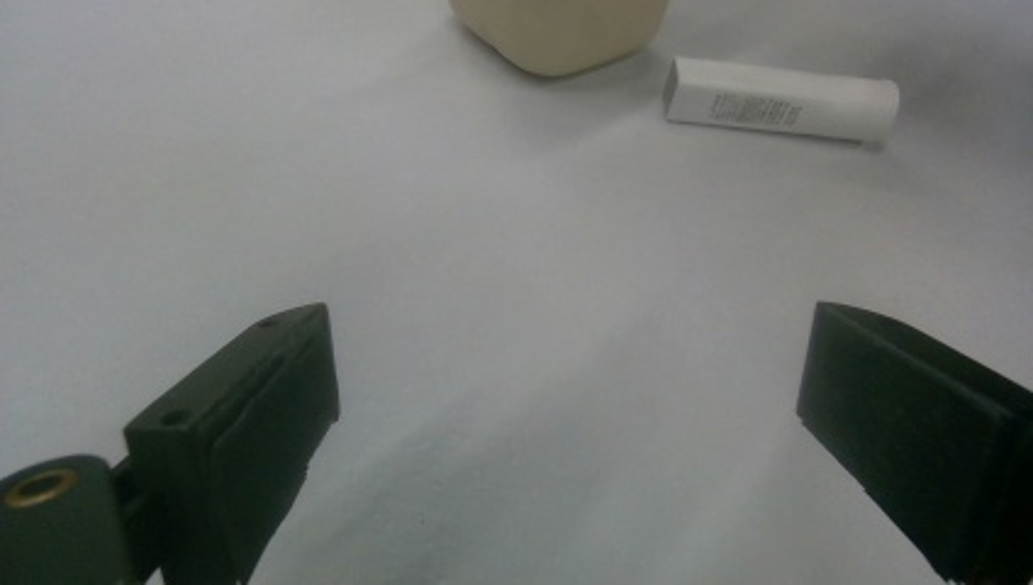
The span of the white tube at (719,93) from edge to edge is 0.023 metres.
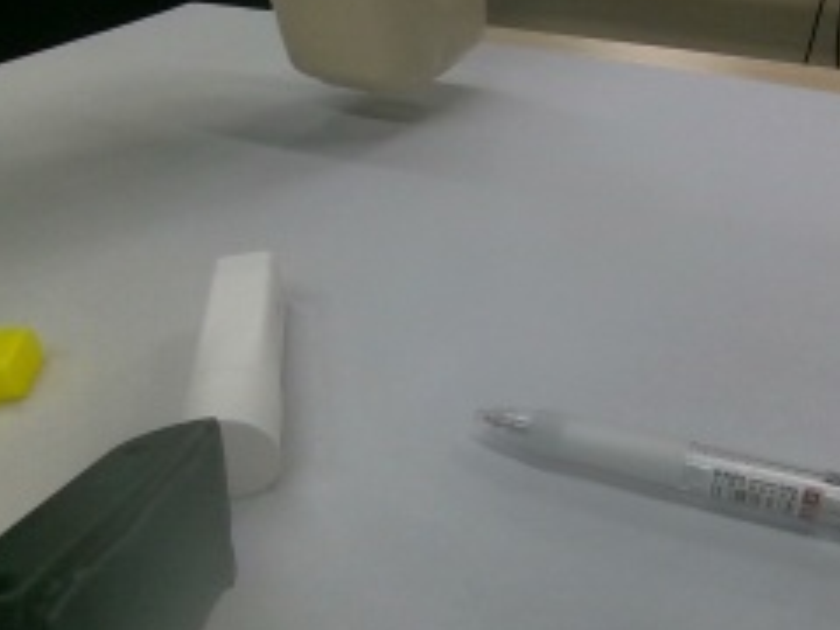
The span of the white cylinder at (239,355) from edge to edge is 0.021 metres.
